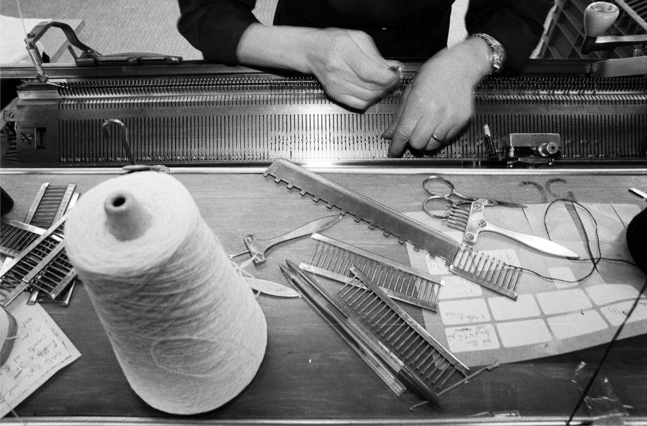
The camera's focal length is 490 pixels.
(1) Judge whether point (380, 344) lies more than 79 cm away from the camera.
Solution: no
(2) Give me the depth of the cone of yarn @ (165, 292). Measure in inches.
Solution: 11.8 in or so.
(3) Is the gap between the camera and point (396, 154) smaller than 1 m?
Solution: yes
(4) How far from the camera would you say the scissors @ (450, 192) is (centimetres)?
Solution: That's 55.4 cm.
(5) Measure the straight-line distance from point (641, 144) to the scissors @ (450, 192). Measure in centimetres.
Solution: Straight line: 25.5 cm.
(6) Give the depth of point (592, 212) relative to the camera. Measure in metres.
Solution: 0.538 m.
